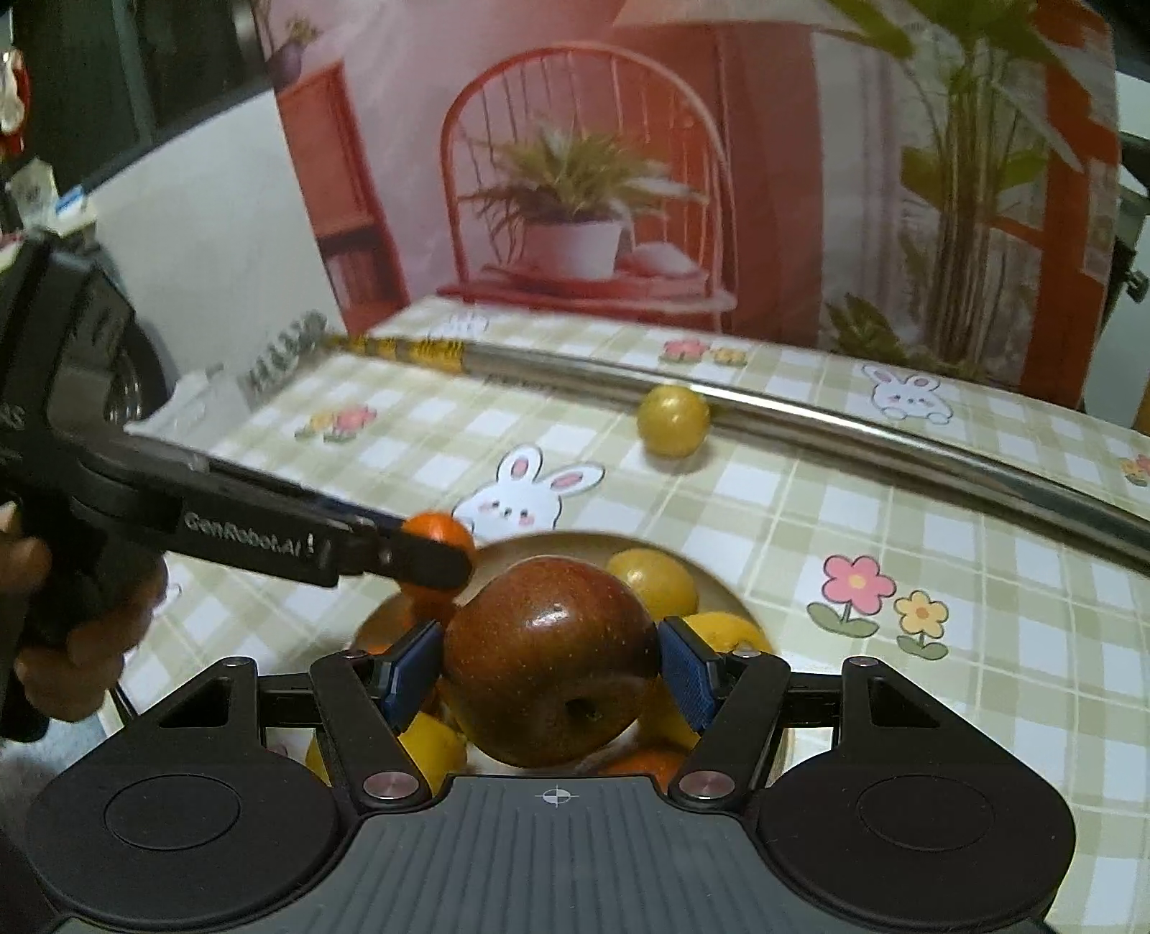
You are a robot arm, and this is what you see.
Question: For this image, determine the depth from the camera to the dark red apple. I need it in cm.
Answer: 12 centimetres.

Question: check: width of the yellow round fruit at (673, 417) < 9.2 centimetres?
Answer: Yes.

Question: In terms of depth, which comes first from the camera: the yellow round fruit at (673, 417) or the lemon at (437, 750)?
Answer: The lemon.

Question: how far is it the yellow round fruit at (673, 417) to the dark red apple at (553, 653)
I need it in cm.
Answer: 24 centimetres.

